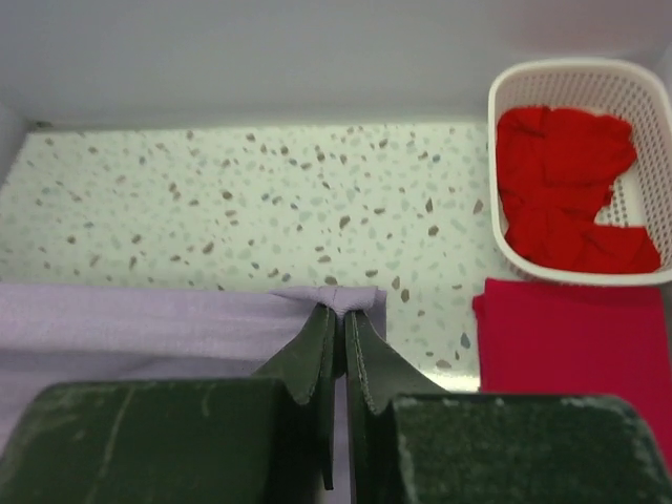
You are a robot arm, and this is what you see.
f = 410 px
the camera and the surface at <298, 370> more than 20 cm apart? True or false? false
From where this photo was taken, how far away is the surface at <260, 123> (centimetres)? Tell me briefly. It's about 78 cm away.
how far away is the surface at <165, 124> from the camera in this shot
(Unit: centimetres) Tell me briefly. About 81 cm.
